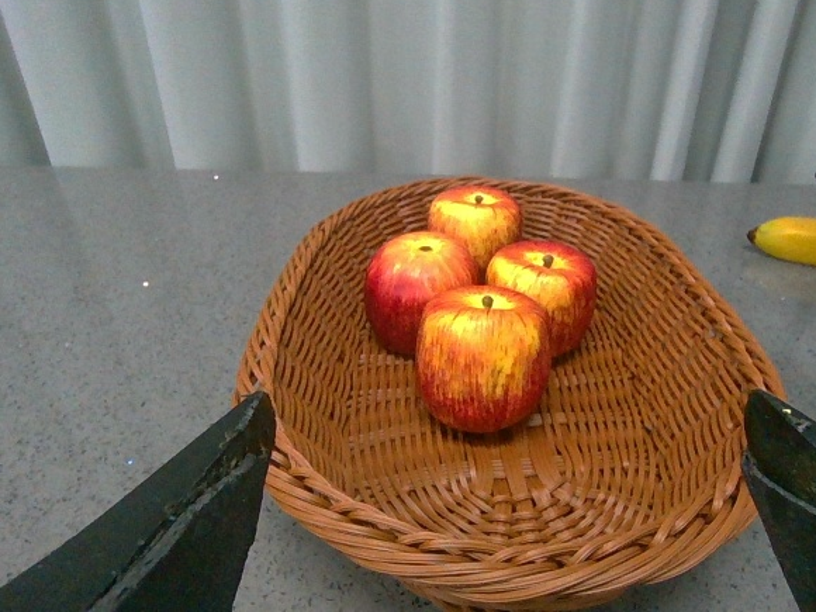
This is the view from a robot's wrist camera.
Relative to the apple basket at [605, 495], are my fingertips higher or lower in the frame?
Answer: higher
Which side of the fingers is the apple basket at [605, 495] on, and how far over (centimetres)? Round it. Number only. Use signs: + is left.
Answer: -6
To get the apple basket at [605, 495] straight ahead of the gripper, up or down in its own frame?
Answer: down
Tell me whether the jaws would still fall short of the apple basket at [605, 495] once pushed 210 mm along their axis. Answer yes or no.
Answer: no
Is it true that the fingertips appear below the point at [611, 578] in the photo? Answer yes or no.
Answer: no
